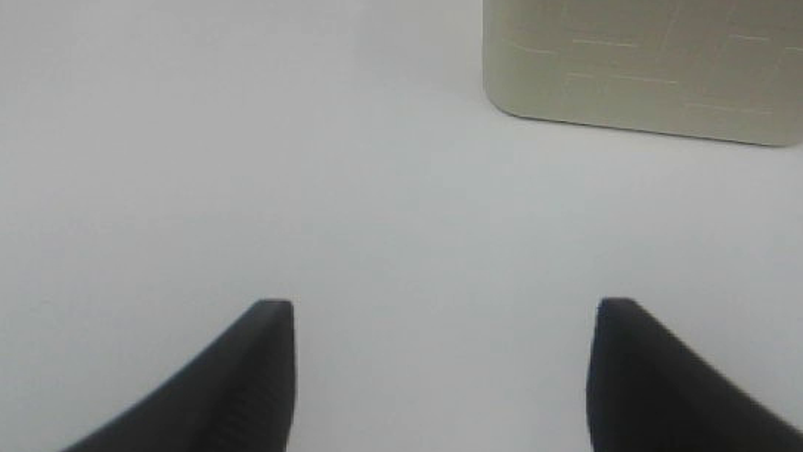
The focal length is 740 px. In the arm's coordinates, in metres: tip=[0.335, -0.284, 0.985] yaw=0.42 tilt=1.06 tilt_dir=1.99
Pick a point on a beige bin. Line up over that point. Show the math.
Beige bin: at (679, 24)
Going straight down, the gripper lands: below the picture
Error right in the picture: about 0.131 m
Error up in the picture: about 0.251 m
Picture right, in the arm's axes = (cos(yaw), sin(yaw)) = (cos(0.42), sin(0.42)) = (0.913, 0.408)
Picture up, in the arm's axes = (-sin(yaw), cos(yaw)) = (-0.408, 0.913)
Move = error right * picture right + error up * picture up = 0.131 * (0.913, 0.408) + 0.251 * (-0.408, 0.913) = (0.017, 0.283) m
Target = tip + move = (0.335, -0.284) + (0.017, 0.283) = (0.352, -0.001) m
Distance to move = sqrt(0.017^2 + 0.283^2) = 0.284 m
Lined up before the move (within 0.02 m)? 0.284 >= 0.02, so no
